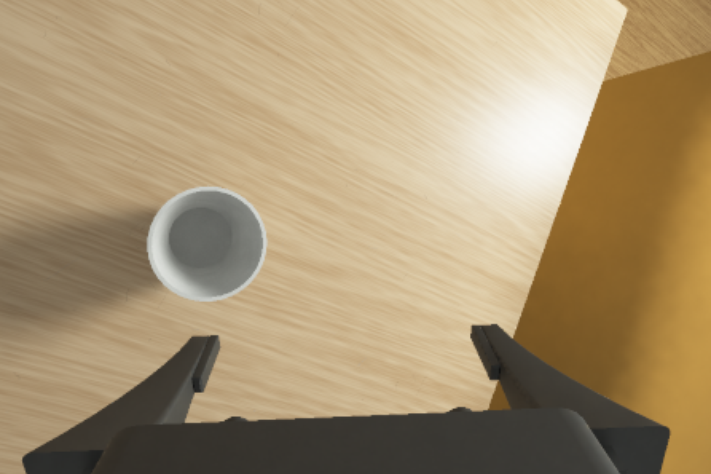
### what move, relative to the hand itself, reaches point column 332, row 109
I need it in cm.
Left 0.5 centimeters, up 1.0 centimeters, forward 37.6 centimeters.

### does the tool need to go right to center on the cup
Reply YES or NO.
NO.

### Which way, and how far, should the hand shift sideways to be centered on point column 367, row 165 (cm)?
Right 3.0 centimeters.

